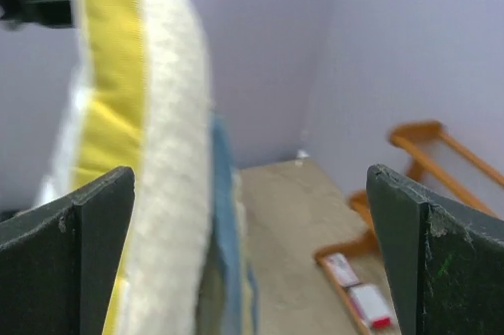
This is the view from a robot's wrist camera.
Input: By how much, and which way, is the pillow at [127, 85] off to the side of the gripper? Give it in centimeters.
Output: Left 7.0cm.
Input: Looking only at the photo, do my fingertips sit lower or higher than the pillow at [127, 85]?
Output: Lower.
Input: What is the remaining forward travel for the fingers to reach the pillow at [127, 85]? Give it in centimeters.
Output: 7.8cm.
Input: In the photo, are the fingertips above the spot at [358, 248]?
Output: Yes.
